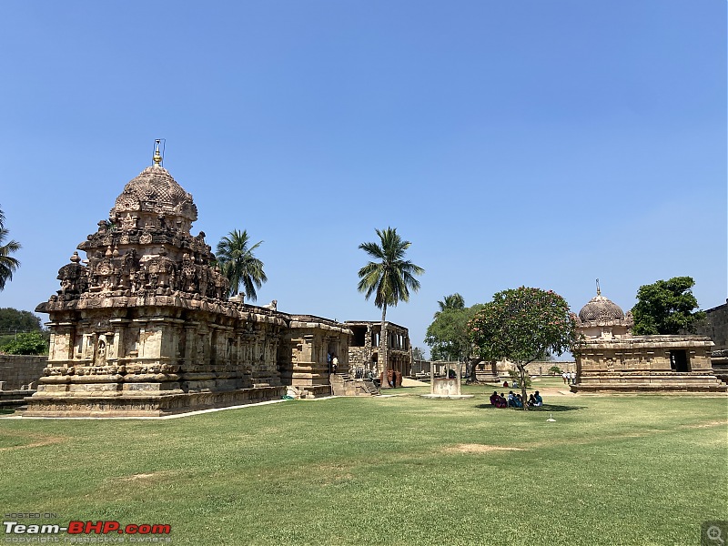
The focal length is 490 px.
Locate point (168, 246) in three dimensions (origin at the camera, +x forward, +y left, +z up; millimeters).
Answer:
(21891, 8700, 1196)

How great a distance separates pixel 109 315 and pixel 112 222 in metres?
5.35

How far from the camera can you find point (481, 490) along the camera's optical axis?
7.24 meters

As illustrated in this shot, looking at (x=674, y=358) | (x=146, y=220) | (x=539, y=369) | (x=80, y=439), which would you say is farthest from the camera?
(x=539, y=369)

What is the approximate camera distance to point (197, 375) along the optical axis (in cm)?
2098

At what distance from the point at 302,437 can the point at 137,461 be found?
421 cm

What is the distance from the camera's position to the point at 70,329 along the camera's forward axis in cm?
2072

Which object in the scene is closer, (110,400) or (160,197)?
(110,400)

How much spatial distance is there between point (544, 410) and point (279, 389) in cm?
1459

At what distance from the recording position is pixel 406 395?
3203 cm

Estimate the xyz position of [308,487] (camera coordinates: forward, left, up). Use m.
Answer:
(7.47, 0.85, -3.26)

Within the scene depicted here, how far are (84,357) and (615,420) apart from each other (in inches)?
803

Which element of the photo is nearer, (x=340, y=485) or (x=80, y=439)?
(x=340, y=485)

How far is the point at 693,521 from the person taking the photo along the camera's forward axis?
5.88 meters

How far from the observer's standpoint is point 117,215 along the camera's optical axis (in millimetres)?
22922

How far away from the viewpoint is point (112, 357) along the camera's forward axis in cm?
1988

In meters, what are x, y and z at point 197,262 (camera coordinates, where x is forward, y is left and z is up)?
(23.66, 8.00, 0.50)

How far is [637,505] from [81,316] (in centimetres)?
2114

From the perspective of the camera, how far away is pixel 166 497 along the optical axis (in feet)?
22.8

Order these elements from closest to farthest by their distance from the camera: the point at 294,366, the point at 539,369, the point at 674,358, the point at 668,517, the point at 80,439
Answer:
the point at 668,517, the point at 80,439, the point at 294,366, the point at 674,358, the point at 539,369

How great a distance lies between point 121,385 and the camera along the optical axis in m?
19.2

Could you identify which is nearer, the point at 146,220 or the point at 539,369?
the point at 146,220

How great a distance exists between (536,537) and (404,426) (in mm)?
9593
